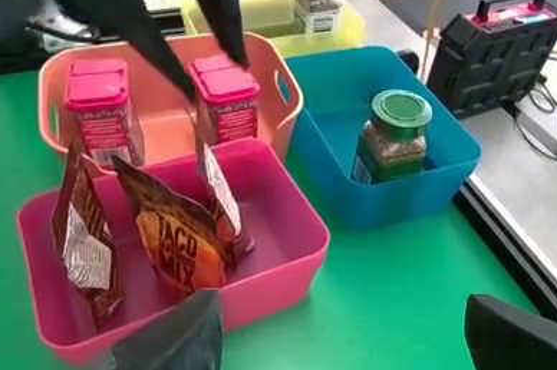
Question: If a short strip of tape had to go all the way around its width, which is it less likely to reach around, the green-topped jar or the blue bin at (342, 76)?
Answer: The blue bin

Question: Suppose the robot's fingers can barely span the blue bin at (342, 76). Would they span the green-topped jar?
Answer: Yes

